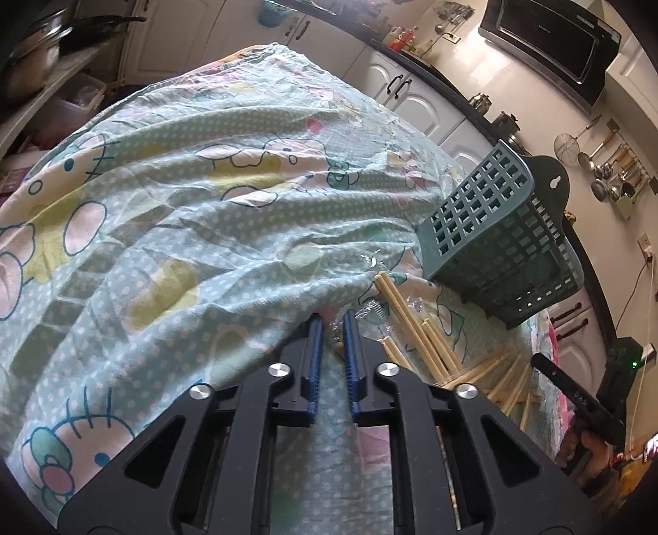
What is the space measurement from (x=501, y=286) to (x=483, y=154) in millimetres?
740

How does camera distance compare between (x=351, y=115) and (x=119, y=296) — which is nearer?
(x=119, y=296)

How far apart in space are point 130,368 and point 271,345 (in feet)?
0.191

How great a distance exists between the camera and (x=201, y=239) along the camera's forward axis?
11.4cm

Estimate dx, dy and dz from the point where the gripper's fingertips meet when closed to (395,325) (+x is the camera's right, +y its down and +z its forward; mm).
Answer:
(40, 3, 16)

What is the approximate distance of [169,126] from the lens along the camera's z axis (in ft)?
0.421

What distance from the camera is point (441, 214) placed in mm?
212

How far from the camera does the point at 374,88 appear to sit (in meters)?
1.058

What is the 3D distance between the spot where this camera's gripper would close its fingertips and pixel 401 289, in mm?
64

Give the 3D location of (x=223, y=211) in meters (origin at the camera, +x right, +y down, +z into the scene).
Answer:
(-0.056, -0.027, 0.127)

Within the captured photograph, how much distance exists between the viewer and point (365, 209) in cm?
19.9

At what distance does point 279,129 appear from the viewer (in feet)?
0.658

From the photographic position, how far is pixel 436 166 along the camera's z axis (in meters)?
0.400

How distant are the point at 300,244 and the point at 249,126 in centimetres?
11.5

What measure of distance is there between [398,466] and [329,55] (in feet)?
5.120

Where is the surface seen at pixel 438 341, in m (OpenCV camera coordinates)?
(0.077, 0.056, 0.160)

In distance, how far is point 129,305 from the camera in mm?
78

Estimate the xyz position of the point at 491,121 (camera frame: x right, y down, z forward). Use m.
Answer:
(0.928, -0.801, 1.059)

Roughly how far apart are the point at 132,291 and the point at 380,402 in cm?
10.3

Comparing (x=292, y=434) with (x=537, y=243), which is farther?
(x=537, y=243)

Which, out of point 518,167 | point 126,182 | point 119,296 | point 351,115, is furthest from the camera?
point 351,115

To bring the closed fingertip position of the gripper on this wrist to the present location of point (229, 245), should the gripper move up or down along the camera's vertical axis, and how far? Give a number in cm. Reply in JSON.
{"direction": "up", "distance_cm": 4.3}

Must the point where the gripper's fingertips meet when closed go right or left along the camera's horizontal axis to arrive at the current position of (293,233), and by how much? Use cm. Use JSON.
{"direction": "left", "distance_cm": 2.0}

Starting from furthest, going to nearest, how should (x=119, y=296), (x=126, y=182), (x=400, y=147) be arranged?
1. (x=400, y=147)
2. (x=126, y=182)
3. (x=119, y=296)

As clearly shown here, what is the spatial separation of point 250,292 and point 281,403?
5.5cm

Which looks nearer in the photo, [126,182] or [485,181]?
[126,182]

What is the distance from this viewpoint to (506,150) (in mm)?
152
